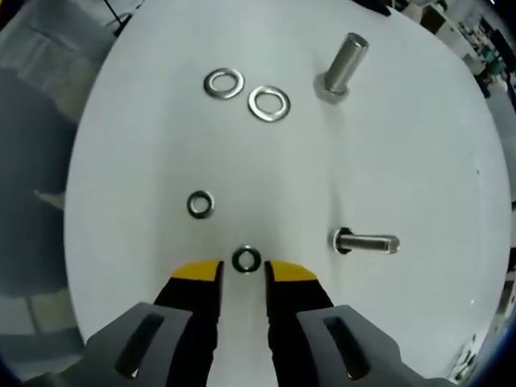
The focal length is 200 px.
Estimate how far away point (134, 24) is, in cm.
19.7
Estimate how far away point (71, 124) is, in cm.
20.7
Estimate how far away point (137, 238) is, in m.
0.125
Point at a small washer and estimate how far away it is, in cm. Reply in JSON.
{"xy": [247, 259], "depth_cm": 12.1}
